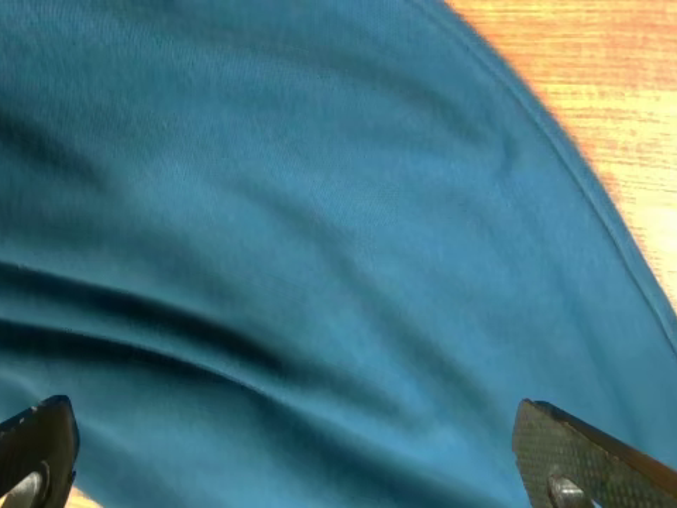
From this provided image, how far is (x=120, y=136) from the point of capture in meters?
0.184

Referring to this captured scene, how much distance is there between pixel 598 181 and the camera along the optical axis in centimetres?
16.0

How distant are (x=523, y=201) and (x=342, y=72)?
0.079 meters

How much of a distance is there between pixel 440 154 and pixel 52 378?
0.666 ft

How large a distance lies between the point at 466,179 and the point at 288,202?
0.066 m

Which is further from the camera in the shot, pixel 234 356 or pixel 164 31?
pixel 234 356

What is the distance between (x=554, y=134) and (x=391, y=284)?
77 millimetres

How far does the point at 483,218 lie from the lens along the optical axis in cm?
16.8

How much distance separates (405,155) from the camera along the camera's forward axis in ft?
0.550

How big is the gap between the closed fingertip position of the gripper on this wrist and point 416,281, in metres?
0.094

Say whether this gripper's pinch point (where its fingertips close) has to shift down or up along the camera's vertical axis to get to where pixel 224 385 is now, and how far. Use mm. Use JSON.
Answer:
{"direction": "down", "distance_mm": 25}

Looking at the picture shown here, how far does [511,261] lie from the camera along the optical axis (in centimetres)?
17.1

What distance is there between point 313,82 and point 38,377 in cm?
18.8

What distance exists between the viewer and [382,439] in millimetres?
197

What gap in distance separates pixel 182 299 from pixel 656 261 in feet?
0.593

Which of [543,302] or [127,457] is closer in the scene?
[543,302]

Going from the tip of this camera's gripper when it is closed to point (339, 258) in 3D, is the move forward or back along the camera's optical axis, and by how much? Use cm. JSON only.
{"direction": "forward", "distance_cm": 8.6}

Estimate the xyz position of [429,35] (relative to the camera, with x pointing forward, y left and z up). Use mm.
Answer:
(157, -31, 74)

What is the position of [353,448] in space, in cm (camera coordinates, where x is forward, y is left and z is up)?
(20.1, -0.6, -8.5)

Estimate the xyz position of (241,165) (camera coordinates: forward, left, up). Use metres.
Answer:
(0.179, 0.038, 0.035)

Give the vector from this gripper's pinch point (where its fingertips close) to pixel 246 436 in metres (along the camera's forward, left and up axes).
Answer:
(0.110, 0.035, -0.048)

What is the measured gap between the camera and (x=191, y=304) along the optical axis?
19.7cm

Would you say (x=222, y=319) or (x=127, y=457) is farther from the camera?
(x=127, y=457)

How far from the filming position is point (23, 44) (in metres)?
0.179

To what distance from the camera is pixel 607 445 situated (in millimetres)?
75
